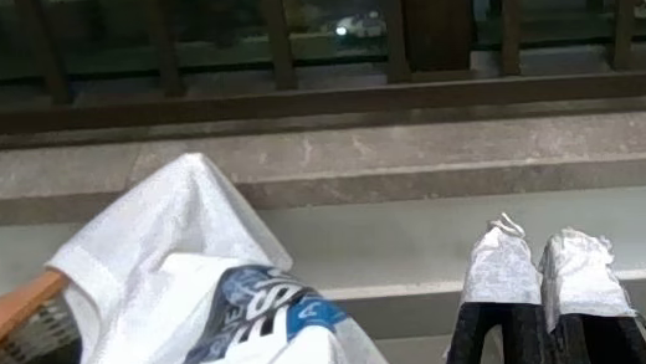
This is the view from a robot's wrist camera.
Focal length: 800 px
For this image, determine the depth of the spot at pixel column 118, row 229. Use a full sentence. From the lens, the spot at pixel column 118, row 229 is about 727mm away.
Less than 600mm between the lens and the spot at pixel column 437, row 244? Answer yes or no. no
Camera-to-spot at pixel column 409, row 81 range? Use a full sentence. The spot at pixel column 409, row 81 lies at roughly 931mm from the camera.
